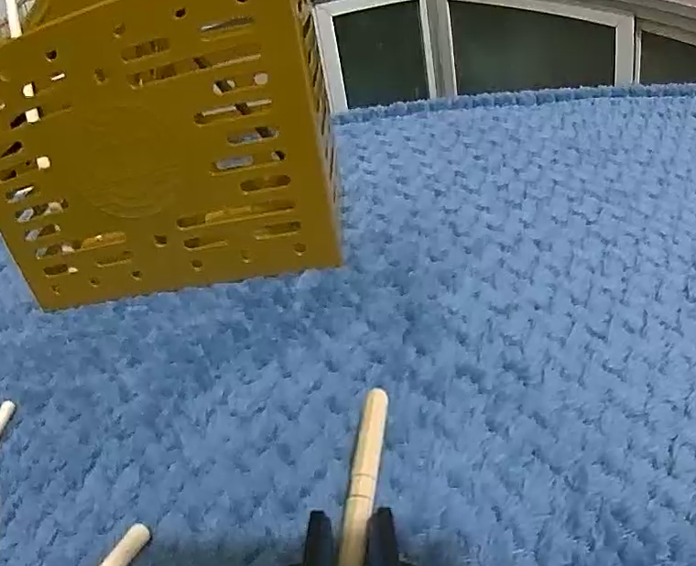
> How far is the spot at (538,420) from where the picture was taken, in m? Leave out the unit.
0.159
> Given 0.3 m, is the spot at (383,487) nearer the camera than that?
Yes.
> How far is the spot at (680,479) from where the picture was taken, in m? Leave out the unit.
0.133
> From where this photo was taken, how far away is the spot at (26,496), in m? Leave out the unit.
0.159
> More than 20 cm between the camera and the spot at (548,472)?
No.
